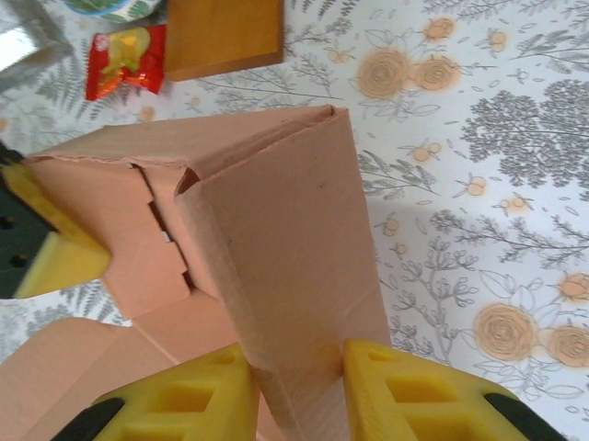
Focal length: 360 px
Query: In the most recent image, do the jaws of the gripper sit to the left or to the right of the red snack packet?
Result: right
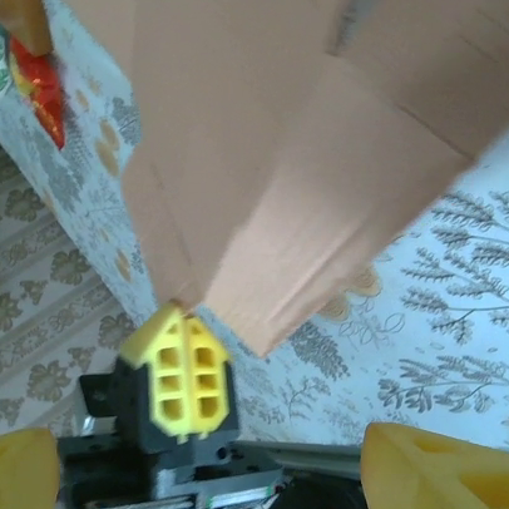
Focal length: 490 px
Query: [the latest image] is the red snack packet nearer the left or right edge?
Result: left
